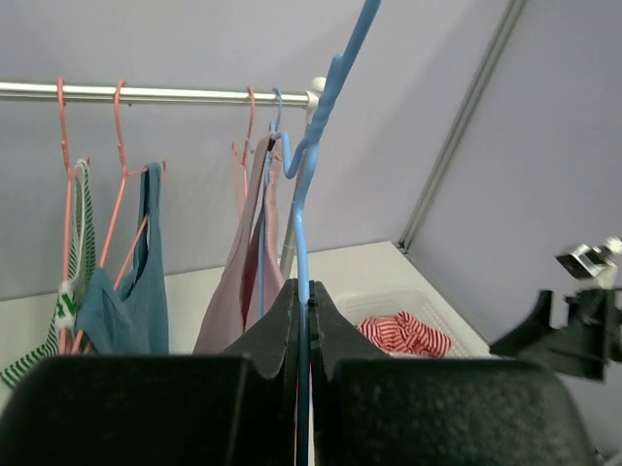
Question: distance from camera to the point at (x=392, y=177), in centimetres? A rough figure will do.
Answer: 106

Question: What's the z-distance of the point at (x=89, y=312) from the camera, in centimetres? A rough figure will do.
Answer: 36

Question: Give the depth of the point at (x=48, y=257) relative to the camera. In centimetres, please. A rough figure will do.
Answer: 74

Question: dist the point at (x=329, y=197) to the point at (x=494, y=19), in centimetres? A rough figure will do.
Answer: 56

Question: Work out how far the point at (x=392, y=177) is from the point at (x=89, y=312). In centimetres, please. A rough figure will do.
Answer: 86

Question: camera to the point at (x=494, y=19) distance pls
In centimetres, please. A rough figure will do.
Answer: 87

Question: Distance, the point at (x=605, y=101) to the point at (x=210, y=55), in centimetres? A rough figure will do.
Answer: 76

